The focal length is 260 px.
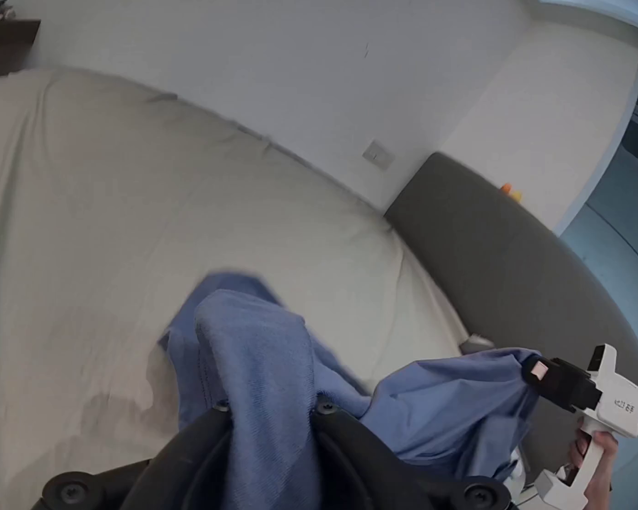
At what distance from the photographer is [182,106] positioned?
2.874ft

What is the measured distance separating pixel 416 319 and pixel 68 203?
0.770 m

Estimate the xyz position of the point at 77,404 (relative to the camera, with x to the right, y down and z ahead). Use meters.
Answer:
(-0.185, 0.114, 0.118)

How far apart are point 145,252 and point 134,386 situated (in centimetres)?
17.6

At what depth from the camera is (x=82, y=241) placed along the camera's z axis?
0.222 meters

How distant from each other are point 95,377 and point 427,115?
1610mm

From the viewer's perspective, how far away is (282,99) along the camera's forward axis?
1074 mm

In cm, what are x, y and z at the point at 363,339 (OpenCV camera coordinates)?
(8.0, 14.6, 43.8)

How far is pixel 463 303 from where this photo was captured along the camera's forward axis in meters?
0.915

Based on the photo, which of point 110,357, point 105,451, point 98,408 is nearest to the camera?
point 105,451

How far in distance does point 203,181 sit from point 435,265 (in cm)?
98.7

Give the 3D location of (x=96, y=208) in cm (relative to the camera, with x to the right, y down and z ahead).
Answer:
(-30.3, -7.4, 26.9)

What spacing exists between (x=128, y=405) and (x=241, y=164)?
27.35 inches

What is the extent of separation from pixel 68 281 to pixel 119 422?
0.155m

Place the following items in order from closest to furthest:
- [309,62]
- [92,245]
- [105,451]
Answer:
1. [105,451]
2. [92,245]
3. [309,62]

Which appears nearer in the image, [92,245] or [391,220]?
[92,245]

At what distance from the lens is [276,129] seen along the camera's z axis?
45.59 inches

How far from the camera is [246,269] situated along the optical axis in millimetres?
384

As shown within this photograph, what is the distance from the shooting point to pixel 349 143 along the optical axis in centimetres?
127.6

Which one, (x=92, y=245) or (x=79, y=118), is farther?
(x=79, y=118)

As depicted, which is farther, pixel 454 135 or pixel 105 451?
pixel 454 135

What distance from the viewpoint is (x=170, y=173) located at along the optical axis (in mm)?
452

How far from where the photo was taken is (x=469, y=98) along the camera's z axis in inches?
47.16
